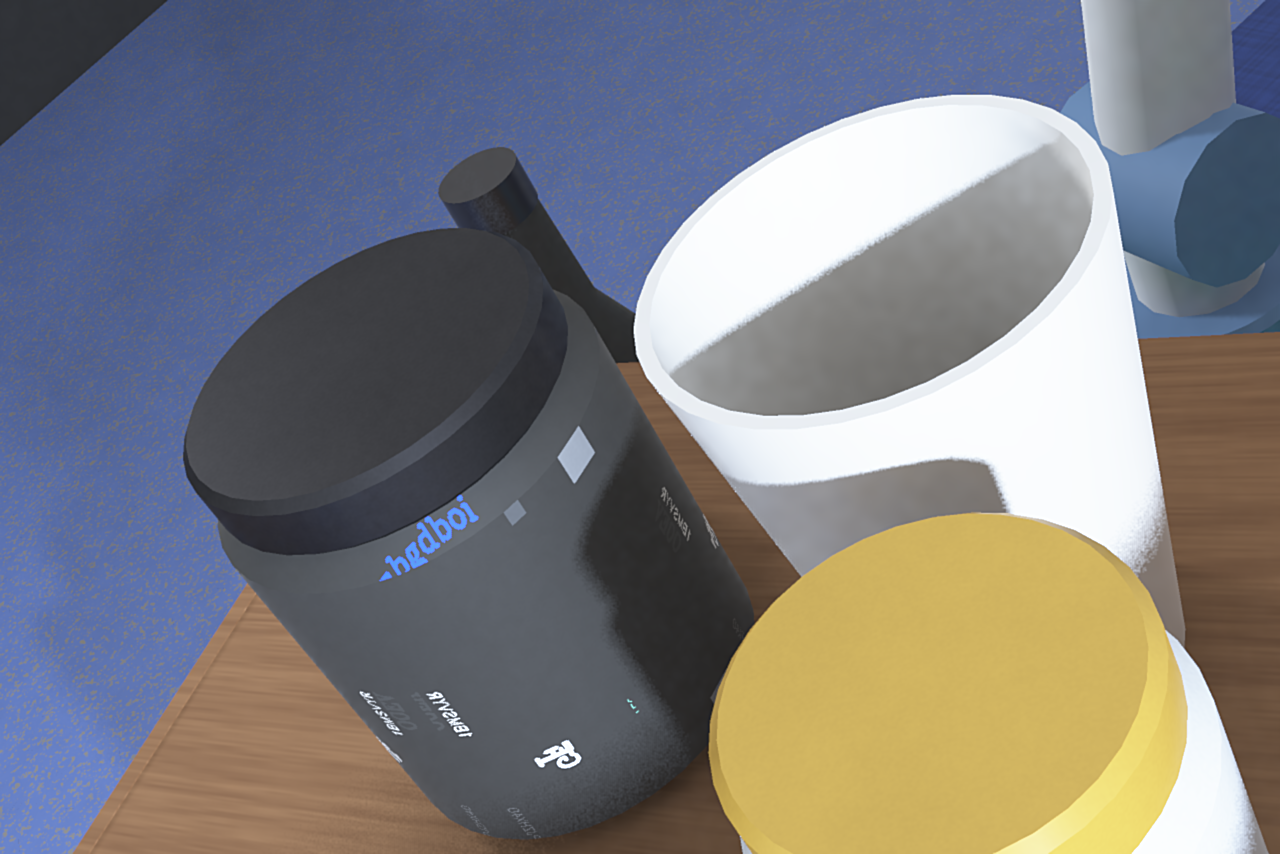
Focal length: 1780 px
Distance of the cup at pixel (900, 302) relative to the jar at pixel (472, 531)? Answer in a sentence.
The vector from the jar at pixel (472, 531) to the cup at pixel (900, 302) has a length of 9.6 cm.

Tell me the distance between the camera and the jar at pixel (472, 531). Answer in a sentence.
The jar at pixel (472, 531) appears at a camera distance of 32.4 cm.

quick q: pixel (758, 19) under 600 cm from the cam?
Yes.

